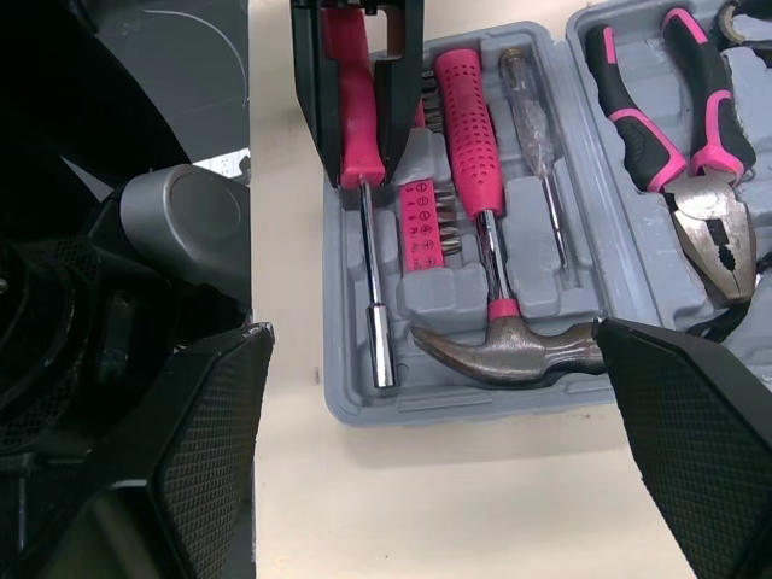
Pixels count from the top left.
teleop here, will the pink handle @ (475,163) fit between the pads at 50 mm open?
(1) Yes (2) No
(1) Yes
